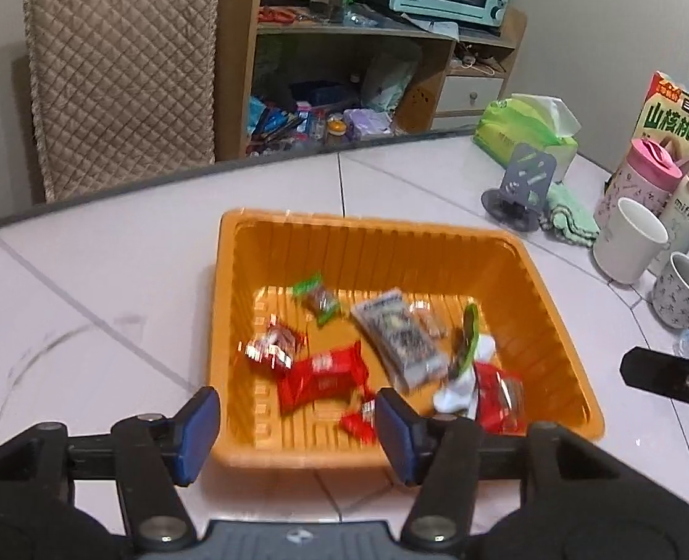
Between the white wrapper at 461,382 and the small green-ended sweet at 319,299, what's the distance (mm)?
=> My estimate is 136 mm.
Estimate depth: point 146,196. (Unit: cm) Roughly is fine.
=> I'd say 46 cm.
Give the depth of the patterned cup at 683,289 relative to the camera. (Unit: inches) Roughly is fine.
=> Roughly 18 in from the viewpoint.
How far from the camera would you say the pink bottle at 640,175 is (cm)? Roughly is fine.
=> 54 cm, roughly.
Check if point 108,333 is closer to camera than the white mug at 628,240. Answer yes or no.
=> Yes
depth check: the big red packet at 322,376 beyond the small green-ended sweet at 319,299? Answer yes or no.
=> No
